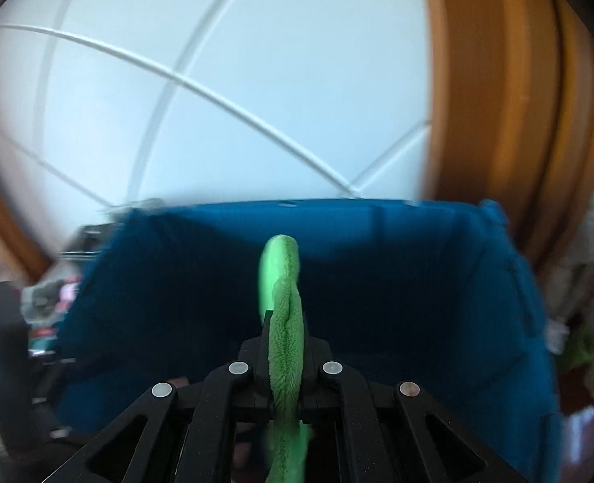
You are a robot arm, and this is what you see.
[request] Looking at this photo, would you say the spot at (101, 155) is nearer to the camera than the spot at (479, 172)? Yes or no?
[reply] no
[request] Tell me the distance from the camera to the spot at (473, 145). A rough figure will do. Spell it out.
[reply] thirty-two centimetres
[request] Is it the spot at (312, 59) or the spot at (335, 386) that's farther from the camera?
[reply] the spot at (312, 59)
